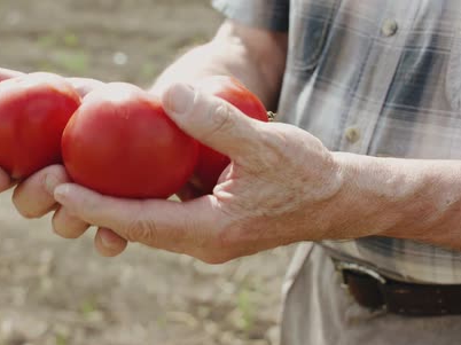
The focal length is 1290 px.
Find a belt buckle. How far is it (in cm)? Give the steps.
Position in the image: (357, 269)
Endpoints: (335, 267), (385, 279)
Apparent size = sqrt((385 - 335)^2 + (279 - 267)^2) = 51 px
Physical size ≈ 3.8 cm
Depth = focal length * physical size / apparent size = 1290 * 3.8 / 51 = 96.1 cm
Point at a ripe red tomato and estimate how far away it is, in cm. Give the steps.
Position in the image: (127, 144)
Endpoints: (69, 122), (192, 172)
Apparent size = sqrt((192 - 69)^2 + (172 - 122)^2) = 133 px
Physical size ≈ 8.1 cm
Depth = focal length * physical size / apparent size = 1290 * 8.1 / 133 = 78.6 cm
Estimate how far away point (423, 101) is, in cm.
85.4
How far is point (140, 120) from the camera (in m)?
0.78
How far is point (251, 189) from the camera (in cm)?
76.2
